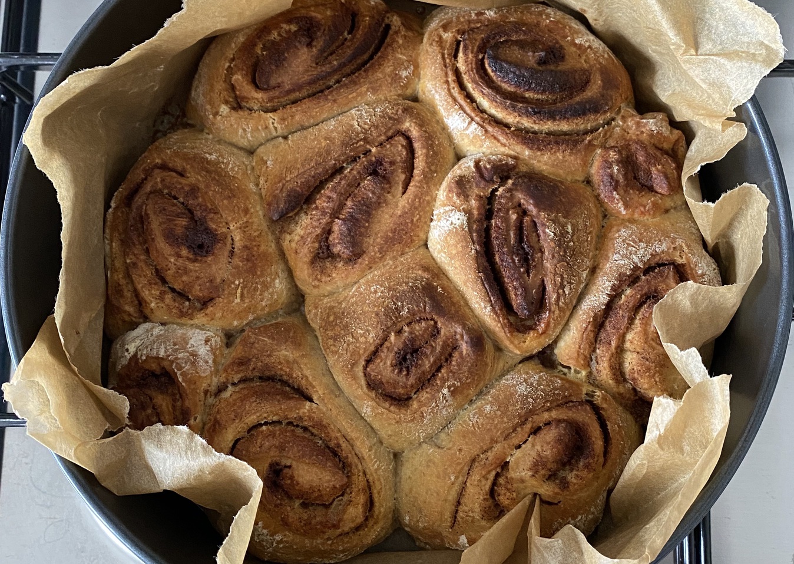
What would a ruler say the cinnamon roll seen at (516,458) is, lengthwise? around 76mm
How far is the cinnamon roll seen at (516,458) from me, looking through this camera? The camera is 337mm from the cinnamon roll seen at (516,458).
